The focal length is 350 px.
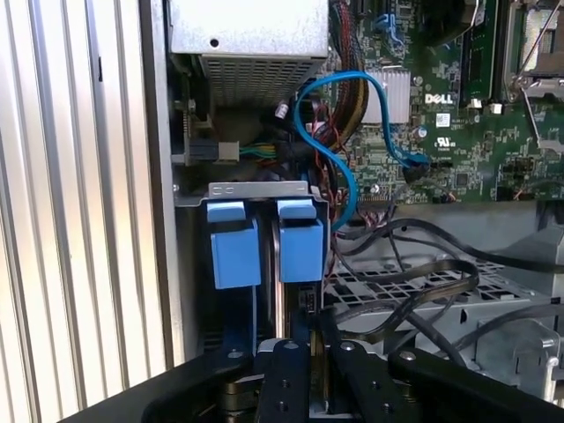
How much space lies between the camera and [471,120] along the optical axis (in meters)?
0.309

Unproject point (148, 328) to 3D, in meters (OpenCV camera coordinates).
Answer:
(-0.121, 0.102, 0.315)

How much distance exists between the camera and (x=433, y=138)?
306mm

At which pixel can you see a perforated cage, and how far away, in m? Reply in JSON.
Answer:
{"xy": [384, 292], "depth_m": 0.275}

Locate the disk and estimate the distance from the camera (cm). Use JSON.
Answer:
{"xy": [275, 292], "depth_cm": 17.0}

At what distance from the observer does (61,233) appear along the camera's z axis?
0.290m

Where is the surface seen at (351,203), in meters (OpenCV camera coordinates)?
(0.040, -0.007, 0.199)

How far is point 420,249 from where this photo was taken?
332 mm

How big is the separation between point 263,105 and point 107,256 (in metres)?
0.185

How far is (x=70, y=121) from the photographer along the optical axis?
278 mm

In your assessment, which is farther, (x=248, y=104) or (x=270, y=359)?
(x=248, y=104)

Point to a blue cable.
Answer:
(348,172)

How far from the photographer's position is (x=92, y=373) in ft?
1.022

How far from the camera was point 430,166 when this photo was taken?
12.14 inches

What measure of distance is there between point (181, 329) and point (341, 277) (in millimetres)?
180

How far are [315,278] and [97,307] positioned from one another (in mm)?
232

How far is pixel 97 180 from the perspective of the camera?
28.8 cm

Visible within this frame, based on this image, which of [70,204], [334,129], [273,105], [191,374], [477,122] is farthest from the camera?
[477,122]

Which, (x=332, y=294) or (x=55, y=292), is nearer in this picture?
(x=332, y=294)

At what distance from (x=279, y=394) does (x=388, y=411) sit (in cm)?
2.4
